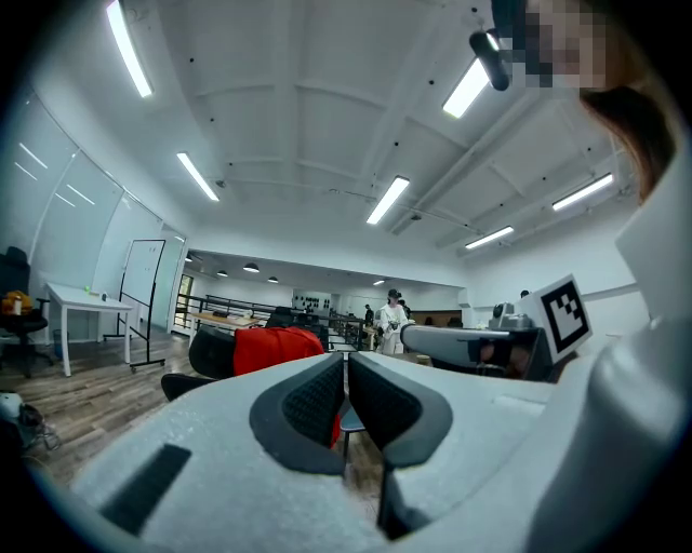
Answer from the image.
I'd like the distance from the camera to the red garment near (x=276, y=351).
Roughly 0.29 metres.
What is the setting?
A large indoor office or workshop
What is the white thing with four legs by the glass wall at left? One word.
Table
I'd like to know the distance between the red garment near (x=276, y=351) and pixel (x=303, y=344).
Around 0.06 metres.
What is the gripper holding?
The gripper does not appear to be holding anything.
